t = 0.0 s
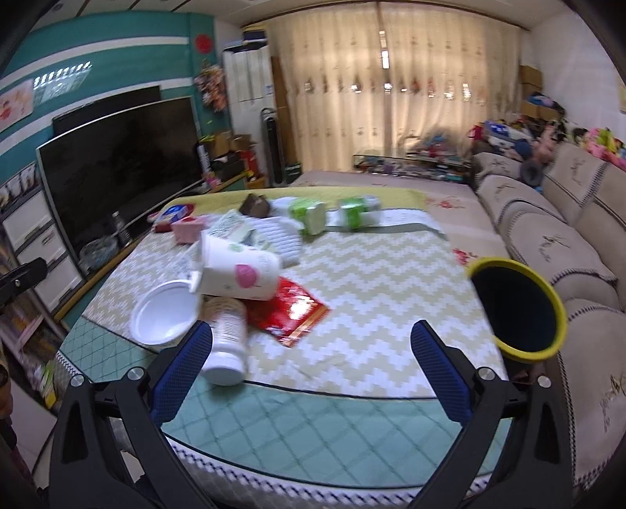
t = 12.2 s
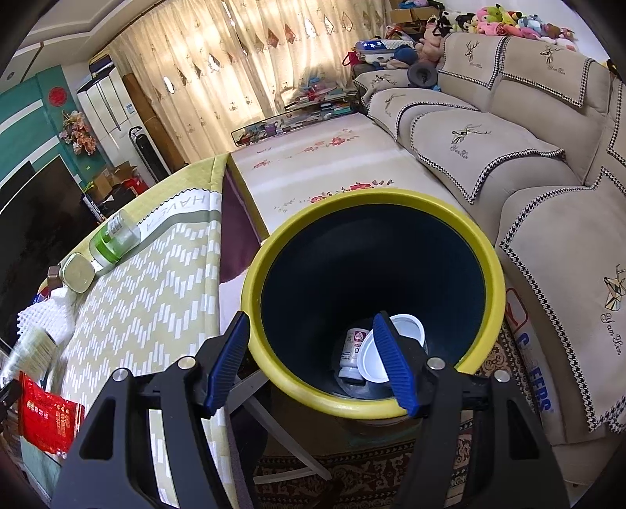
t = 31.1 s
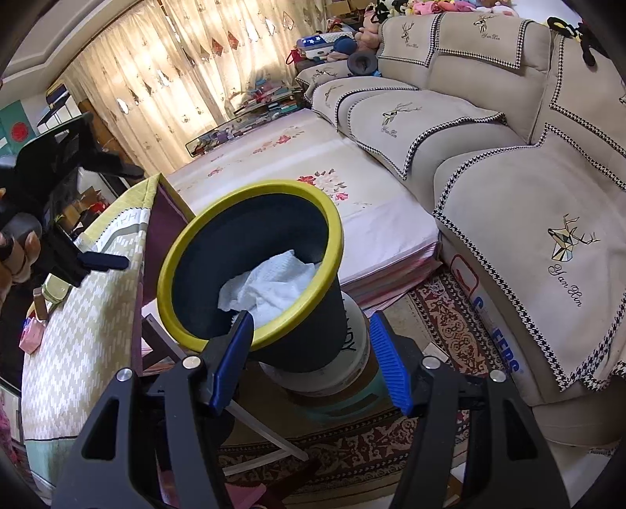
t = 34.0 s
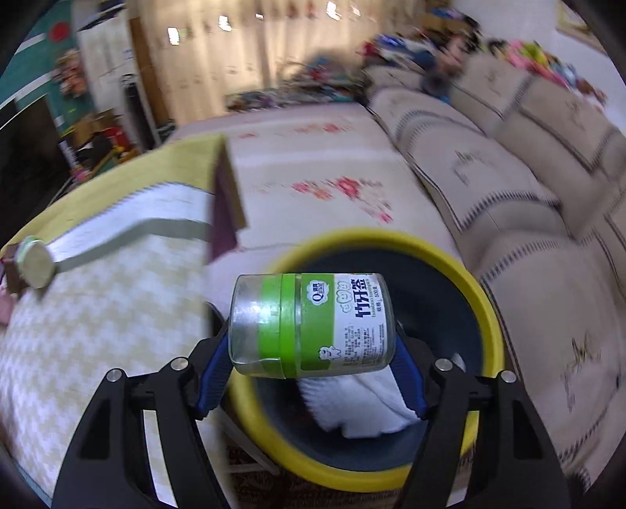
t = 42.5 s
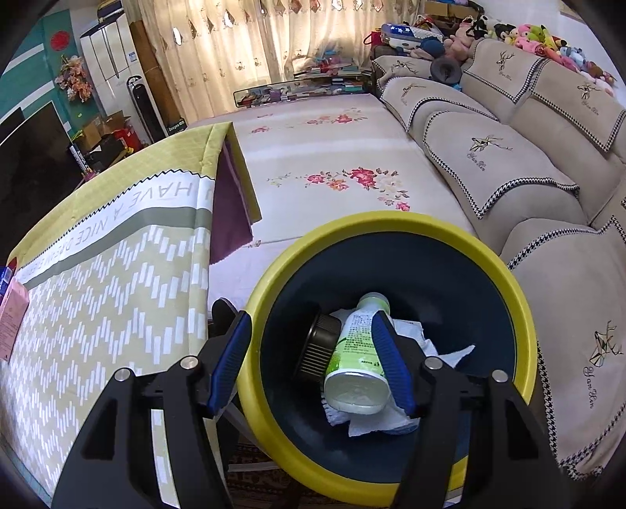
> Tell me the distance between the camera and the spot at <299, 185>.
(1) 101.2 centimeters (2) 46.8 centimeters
1
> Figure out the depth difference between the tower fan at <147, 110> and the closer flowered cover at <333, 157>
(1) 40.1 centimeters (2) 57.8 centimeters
1
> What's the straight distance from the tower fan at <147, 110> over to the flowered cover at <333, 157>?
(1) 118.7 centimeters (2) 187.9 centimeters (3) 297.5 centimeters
2
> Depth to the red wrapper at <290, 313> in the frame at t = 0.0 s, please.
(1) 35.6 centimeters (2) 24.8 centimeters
2
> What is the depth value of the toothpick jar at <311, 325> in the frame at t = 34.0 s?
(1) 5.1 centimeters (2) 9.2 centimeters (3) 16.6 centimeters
2
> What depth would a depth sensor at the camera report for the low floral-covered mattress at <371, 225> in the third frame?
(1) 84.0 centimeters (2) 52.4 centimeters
1
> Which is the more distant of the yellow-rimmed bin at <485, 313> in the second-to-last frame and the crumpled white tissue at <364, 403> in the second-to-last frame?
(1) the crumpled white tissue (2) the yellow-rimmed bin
1
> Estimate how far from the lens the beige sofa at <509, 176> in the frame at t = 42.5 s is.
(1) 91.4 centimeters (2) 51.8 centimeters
2
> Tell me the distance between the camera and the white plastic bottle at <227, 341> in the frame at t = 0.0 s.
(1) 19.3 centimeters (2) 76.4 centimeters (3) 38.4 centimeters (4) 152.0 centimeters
1
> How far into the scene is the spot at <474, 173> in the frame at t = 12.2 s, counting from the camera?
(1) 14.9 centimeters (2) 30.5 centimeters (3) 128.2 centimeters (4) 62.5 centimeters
4
